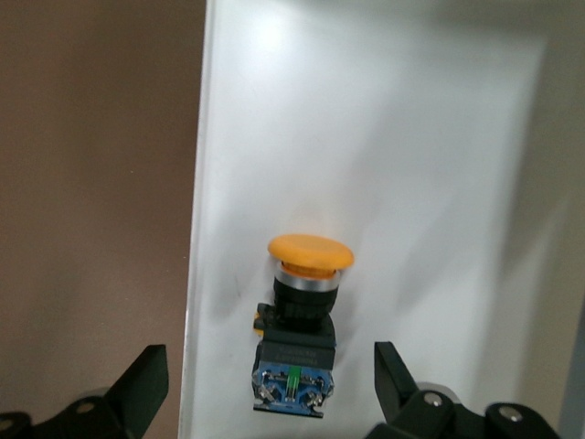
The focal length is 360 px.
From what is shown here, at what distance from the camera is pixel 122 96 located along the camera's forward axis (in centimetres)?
17.5

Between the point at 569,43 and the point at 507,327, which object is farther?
the point at 507,327

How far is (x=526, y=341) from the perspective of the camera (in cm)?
19.9

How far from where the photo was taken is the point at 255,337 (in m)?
0.195

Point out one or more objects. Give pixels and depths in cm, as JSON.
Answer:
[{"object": "yellow button", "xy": [305, 312], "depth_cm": 16.5}]

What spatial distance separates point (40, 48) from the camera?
0.565ft

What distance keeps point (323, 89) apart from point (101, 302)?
0.536ft

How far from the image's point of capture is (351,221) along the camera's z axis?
0.609 feet

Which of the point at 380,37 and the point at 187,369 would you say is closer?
the point at 380,37

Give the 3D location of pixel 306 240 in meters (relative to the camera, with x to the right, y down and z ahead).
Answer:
(0.006, 0.010, 0.175)

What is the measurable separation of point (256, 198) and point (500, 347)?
0.162 m

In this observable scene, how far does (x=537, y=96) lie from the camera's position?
0.177 metres

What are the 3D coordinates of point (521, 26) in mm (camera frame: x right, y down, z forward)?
(112, -96, 173)

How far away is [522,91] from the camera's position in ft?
0.580

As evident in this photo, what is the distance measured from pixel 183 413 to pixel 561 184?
0.244m

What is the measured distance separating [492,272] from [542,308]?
0.120 ft

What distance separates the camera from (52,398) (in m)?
0.202
